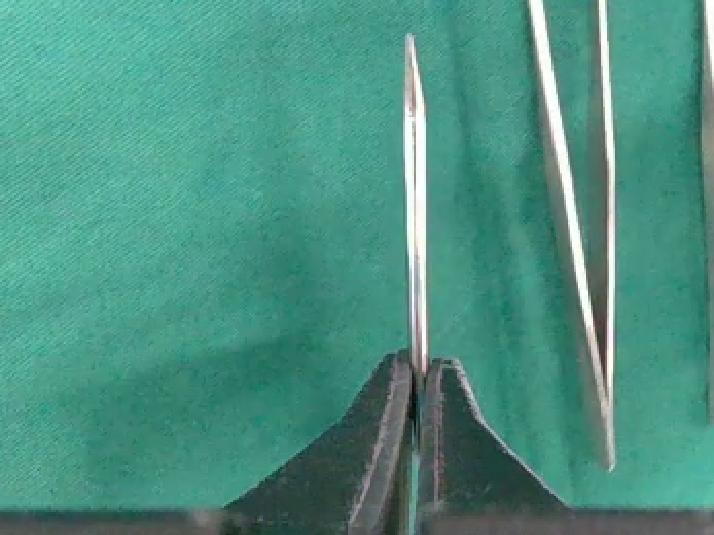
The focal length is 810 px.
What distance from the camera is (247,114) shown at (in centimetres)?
15.5

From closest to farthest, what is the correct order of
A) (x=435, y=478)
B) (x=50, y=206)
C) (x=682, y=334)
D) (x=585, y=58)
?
(x=435, y=478) → (x=50, y=206) → (x=585, y=58) → (x=682, y=334)

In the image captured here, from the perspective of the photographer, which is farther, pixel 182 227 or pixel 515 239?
pixel 515 239

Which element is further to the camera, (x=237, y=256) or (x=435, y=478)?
(x=237, y=256)

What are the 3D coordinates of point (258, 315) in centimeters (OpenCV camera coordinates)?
(-2.0, 1.0, 16.7)

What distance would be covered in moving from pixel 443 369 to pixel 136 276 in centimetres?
6.1

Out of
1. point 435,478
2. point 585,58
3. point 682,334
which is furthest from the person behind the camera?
point 682,334

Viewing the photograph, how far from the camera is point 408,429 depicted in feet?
0.366

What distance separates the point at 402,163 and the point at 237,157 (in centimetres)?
3.3

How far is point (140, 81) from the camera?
14.8cm

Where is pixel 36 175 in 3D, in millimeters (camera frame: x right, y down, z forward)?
(-55, -16, 148)

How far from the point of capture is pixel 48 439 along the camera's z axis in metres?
0.161

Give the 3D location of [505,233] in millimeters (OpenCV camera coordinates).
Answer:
(33, -8, 179)

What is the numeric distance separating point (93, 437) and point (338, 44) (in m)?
0.090

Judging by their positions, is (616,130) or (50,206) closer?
(50,206)

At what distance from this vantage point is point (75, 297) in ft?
0.509

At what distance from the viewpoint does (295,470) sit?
94 mm

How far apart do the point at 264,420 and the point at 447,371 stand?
0.054 m

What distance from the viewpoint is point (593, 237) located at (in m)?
0.185

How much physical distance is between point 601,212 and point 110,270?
0.351 ft

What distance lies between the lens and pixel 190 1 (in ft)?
0.480

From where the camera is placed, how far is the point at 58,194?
149 mm
